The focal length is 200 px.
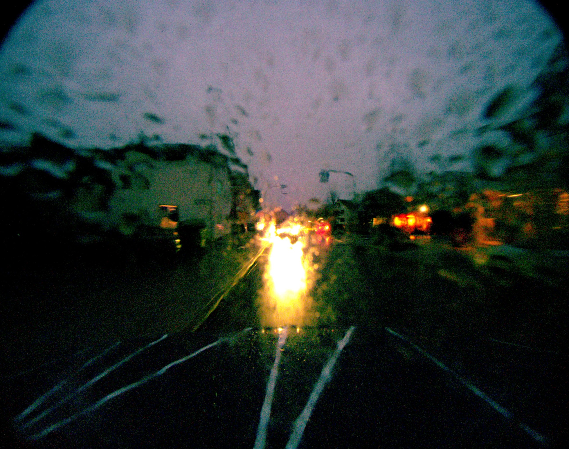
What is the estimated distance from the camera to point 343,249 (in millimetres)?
12385

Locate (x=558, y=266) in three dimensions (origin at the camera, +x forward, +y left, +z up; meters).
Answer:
(4.09, -5.58, -0.81)

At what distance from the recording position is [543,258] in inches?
172

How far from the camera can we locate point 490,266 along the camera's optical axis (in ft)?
18.1

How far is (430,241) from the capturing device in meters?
14.8

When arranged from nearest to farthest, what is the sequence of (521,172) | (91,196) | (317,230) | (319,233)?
1. (521,172)
2. (91,196)
3. (319,233)
4. (317,230)

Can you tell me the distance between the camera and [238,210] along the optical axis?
2740 centimetres

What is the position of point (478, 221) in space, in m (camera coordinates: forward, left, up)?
(10.91, -10.52, 0.26)

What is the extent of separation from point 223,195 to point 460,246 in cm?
1774

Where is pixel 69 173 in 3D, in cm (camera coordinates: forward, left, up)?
(1514, 1636, 400)

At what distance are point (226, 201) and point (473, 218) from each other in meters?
19.1

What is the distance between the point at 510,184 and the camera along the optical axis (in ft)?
30.2

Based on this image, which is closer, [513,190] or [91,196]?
[513,190]

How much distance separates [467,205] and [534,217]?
126 feet

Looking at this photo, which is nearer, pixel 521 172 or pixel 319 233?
pixel 521 172

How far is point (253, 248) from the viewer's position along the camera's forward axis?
1336 cm

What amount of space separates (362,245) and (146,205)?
16.0 m

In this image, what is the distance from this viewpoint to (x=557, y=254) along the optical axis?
4211 millimetres

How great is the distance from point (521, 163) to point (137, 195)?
22.1m

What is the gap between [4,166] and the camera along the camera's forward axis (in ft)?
29.0

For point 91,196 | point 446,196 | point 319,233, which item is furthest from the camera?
point 446,196

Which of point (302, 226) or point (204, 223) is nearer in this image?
point (204, 223)

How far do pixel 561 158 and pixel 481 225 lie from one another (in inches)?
206
